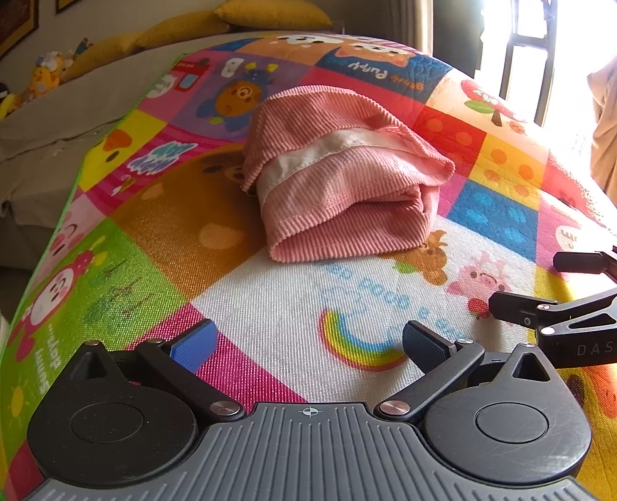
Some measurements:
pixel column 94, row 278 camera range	16.2 centimeters
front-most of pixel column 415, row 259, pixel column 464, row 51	Pixel column 415, row 259
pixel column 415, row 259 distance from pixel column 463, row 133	24.2 centimeters
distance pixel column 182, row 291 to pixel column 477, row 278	19.8 centimeters
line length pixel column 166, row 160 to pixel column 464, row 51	103.9 centimeters
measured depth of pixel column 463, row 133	31.6 centimeters
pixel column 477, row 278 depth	18.1 centimeters
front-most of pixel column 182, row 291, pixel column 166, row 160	Pixel column 182, row 291
